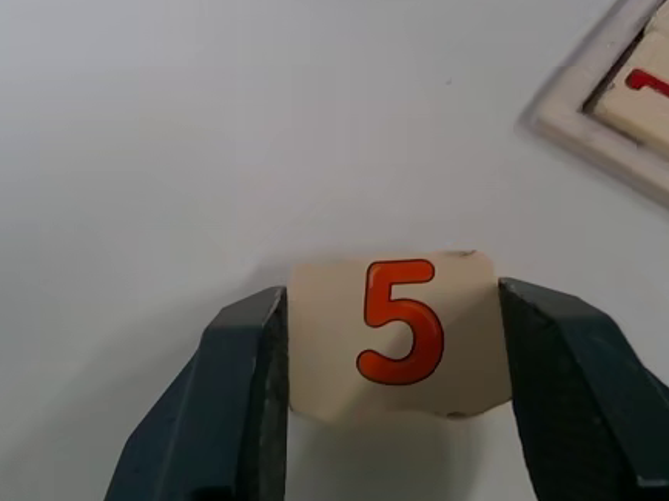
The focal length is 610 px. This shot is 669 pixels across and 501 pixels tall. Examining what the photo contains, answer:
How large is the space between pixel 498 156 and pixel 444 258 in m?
0.05

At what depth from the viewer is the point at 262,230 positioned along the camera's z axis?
0.12m

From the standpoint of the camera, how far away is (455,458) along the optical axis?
0.336 feet

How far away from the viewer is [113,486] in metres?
0.06

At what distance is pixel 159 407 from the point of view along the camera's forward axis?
6.8 cm

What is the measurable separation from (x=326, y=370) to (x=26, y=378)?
52mm

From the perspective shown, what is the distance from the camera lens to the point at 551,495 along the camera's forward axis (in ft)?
0.26

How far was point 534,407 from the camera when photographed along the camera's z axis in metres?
0.08

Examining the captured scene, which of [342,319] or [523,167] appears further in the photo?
[523,167]

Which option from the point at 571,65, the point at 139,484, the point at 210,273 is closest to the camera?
the point at 139,484

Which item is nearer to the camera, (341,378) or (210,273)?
(341,378)

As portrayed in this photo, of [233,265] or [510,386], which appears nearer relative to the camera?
[510,386]

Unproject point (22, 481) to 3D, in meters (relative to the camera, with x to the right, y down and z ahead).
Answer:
(-0.049, 0.036, 0.095)

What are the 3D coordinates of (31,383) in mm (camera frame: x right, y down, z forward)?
(-52, 23, 103)

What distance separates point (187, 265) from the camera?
4.63 inches

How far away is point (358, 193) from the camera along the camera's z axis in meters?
0.13

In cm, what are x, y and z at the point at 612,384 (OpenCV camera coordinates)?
(3.1, 1.5, 6.7)

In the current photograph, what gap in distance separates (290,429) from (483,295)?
0.129 ft

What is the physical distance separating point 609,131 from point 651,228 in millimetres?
26

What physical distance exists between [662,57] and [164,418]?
5.74 inches

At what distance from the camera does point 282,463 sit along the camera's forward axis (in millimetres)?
83

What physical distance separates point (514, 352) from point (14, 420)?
0.267ft

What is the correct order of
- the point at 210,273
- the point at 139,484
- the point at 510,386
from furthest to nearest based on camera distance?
1. the point at 210,273
2. the point at 510,386
3. the point at 139,484
